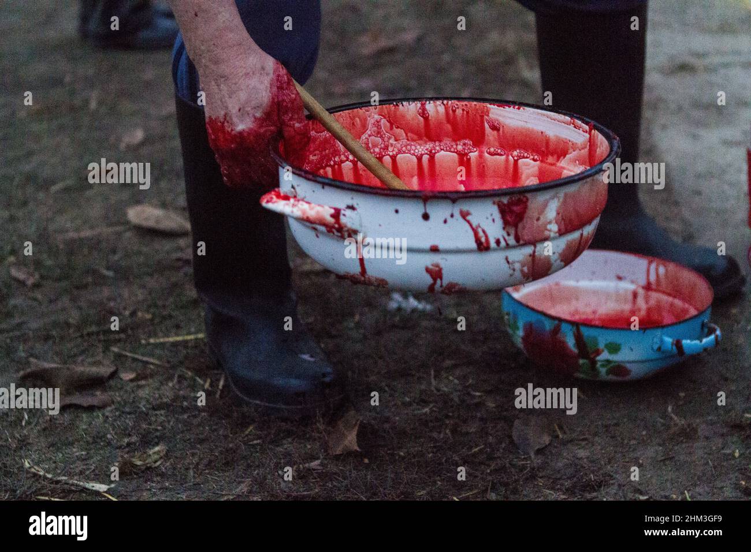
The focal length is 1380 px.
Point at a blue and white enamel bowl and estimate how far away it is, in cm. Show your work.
Pixel: (612, 317)
Edges: (505, 320), (710, 311)
Apparent span = √((710 − 505)² + (320 − 311)²) = 205 px
True span ≈ 26.5 cm
Depth = focal length × true span ÷ apparent span = 1380 × 26.5 ÷ 205 = 178.4 cm
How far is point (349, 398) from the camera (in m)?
1.752
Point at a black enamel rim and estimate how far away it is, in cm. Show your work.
Pixel: (472, 192)
Edges: (277, 162), (618, 150)
Apparent span = √((618 − 277)² + (162 − 150)²) = 341 px
True span ≈ 33.8 cm
Depth = focal length × true span ÷ apparent span = 1380 × 33.8 ÷ 341 = 136.8 cm
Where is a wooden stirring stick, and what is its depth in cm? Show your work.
Pixel: (350, 141)
Edges: (294, 84), (407, 189)
Apparent span = √((407 − 294)² + (189 − 84)²) = 154 px
True span ≈ 16.5 cm
Depth = focal length × true span ÷ apparent span = 1380 × 16.5 ÷ 154 = 147.9 cm
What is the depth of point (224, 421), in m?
1.715
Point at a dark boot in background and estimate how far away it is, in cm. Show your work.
Pixel: (248, 289)
Edges: (177, 100), (298, 415)
Apparent span = √((298 − 177)² + (415 − 100)²) = 337 px
True span ≈ 42.6 cm
Depth = focal length × true span ÷ apparent span = 1380 × 42.6 ÷ 337 = 174.4 cm
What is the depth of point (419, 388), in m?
1.785
